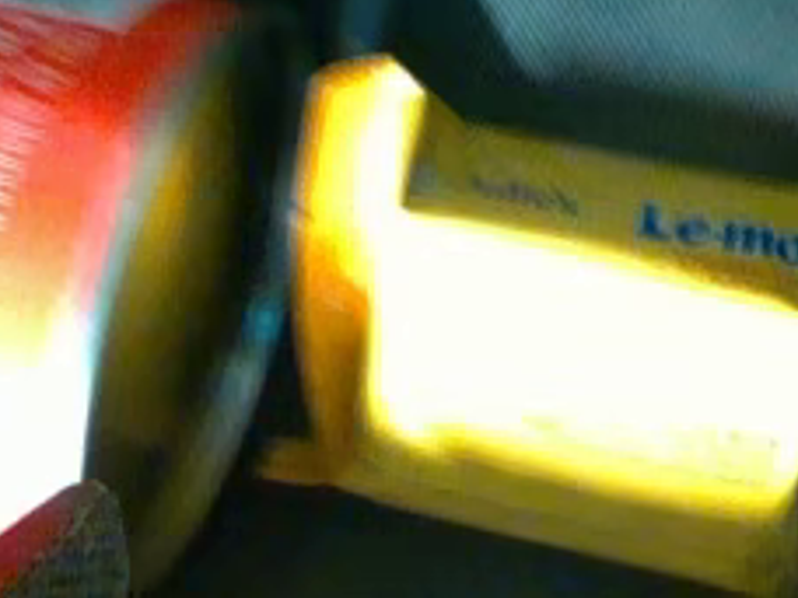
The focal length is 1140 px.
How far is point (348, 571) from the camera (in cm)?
15.2
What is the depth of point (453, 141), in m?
0.148
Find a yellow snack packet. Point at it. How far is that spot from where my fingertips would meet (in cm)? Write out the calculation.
Where the fingertips would meet: at (452, 569), depth ≈ 9.5 cm
Yellow snack packet: at (579, 309), depth ≈ 13.3 cm
Forward = object depth - fingertip depth = 13.3 - 9.5 = 3.8 cm
Right of the fingertips ≈ 1.5 cm
Down from the fingertips ≈ -1.7 cm
Distance = sqrt(forward^2 + right^2 + down^2) = sqrt(3.8^2 + 1.5^2 + (-1.7)^2) = 4.4 cm
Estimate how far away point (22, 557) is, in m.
0.080
